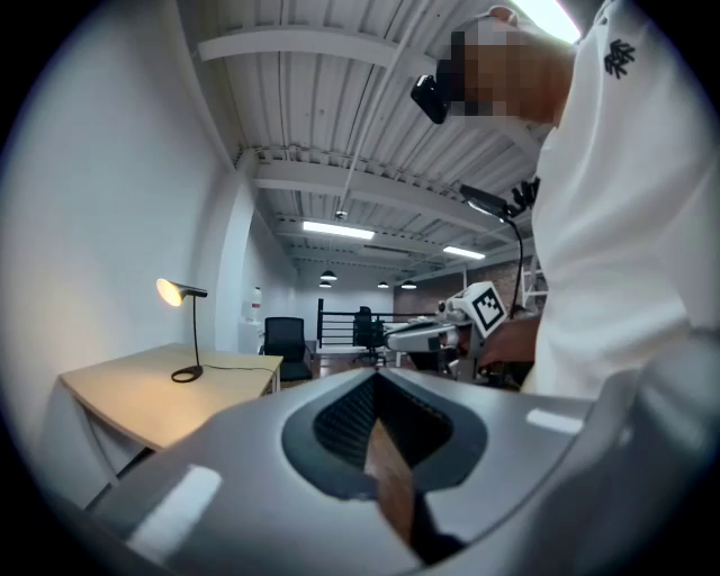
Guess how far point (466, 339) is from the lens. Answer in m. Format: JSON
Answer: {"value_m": 0.23}
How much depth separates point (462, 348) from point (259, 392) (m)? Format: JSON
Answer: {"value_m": 0.36}
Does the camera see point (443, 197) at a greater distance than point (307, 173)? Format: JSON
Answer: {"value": true}
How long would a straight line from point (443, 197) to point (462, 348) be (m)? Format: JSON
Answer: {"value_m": 2.68}
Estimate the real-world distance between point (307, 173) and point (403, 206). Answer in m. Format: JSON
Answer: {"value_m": 1.29}
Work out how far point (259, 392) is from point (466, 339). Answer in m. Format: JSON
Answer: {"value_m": 0.79}
